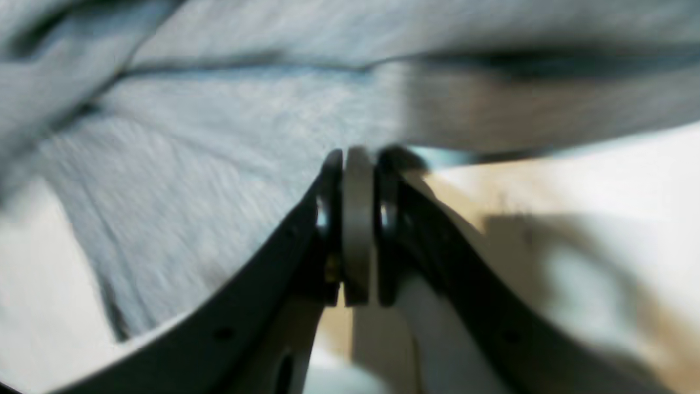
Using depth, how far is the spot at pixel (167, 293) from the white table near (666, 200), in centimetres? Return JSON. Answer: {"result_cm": 19.5}
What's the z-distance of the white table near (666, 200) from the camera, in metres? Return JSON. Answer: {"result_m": 0.092}
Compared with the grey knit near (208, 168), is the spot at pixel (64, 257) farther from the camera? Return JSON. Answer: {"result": true}
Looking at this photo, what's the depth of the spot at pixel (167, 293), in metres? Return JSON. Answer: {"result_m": 0.173}
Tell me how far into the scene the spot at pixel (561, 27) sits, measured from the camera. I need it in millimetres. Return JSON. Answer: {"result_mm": 97}
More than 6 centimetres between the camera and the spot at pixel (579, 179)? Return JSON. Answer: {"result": true}
